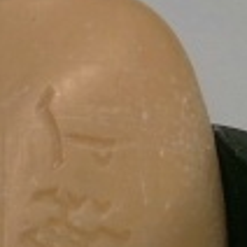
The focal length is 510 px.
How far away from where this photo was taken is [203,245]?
0.272ft

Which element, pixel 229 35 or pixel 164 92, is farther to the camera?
pixel 229 35

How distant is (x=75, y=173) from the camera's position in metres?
0.076

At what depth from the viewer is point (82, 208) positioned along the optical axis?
75mm

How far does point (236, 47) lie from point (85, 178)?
0.639ft

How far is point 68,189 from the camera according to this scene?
75mm

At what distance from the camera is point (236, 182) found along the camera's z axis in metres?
0.091

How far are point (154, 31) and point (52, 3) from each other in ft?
0.064

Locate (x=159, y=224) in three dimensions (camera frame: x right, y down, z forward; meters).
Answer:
(0.005, 0.015, 0.078)

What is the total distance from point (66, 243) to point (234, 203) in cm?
3.3

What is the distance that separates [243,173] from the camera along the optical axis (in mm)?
89

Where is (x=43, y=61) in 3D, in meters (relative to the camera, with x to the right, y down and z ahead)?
(-0.013, -0.010, 0.083)

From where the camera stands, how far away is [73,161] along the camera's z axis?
0.252 ft

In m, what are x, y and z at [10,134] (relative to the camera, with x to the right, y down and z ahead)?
(-0.017, 0.002, 0.077)

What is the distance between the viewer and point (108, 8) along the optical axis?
0.306 feet

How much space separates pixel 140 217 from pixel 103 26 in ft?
0.111

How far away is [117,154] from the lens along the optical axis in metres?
0.080
